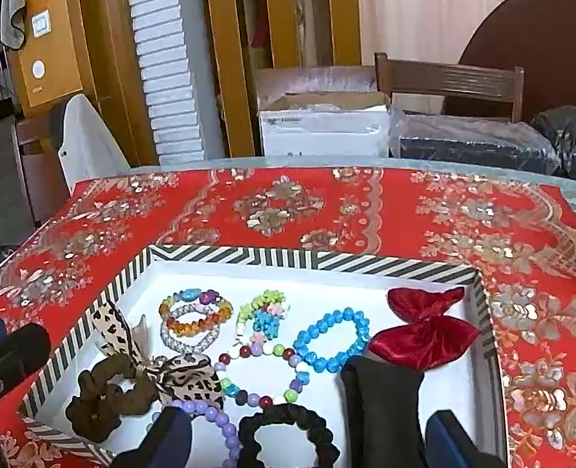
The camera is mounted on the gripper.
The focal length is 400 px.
(1) Let me know the depth of the red flowered tablecloth near (549, 386).
Solution: 23.8 centimetres
(2) what is distance between the red flowered tablecloth near (549, 386) and the striped tray near (317, 259)
Solution: 23.0 centimetres
(3) Which is nearer to us in this shot, the red bow near (423, 326) or the striped tray near (317, 259)?
Solution: the red bow
(4) Find the real distance, not the image one, between the surface at (189, 86) and the surface at (434, 22).
Solution: 77.2 centimetres
(5) How far is the surface at (434, 22) from where the picture was taken?
Solution: 101.2 centimetres
(6) In this picture, how far from the camera is the surface at (159, 465)?
Solution: 8.3 centimetres
